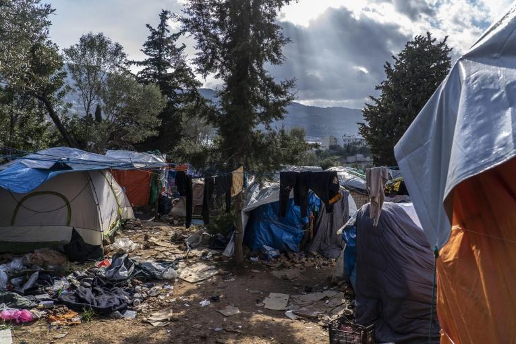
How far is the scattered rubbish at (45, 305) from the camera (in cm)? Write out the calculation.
Edge pixels: (38, 304), (54, 304)
Actual size ≈ 28.5 cm
Size in pixels = 54 − 38 = 16 px
Focal length ≈ 340 px
Depth = focal length × actual size ÷ size in pixels = 340 × 28.5 ÷ 16 = 605.6 cm
